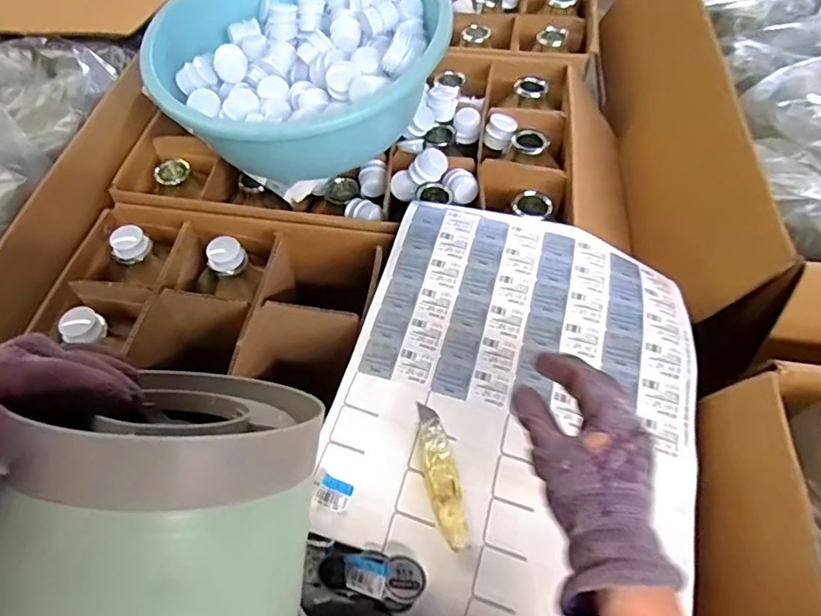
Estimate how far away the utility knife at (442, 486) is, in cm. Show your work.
Opposite edges: (419, 402), (462, 550)
Actual span parallel to the image plane ≈ 13.0 cm
Apparent span = √((462 − 419)² + (550 − 402)²) = 154 px
Focal length ≈ 570 px
Depth = focal length × actual span / apparent span = 570 × 13.0 / 154 = 48.1 cm
